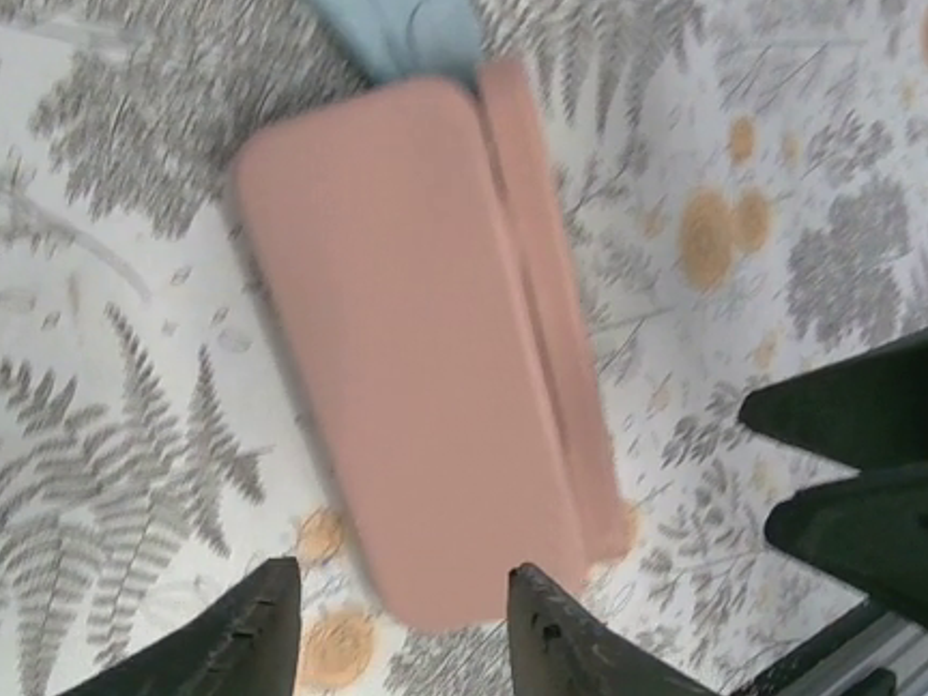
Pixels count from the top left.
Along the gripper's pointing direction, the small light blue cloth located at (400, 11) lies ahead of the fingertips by 0.19 meters.
